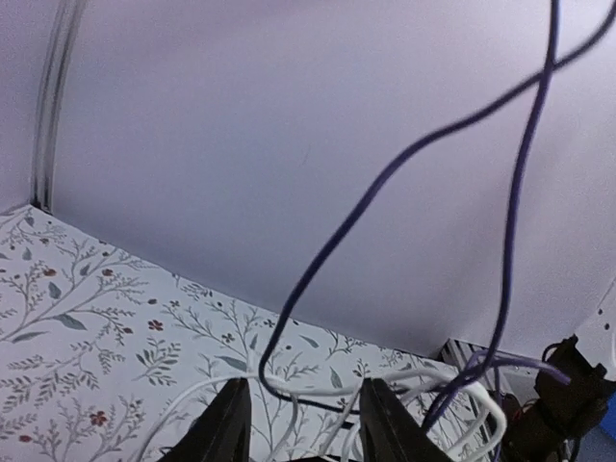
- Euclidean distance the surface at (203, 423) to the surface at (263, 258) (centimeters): 38.5
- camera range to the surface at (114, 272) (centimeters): 35.4
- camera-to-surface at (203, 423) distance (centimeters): 6.7
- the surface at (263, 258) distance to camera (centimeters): 45.0
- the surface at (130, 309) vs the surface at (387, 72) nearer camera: surface at (130, 309)
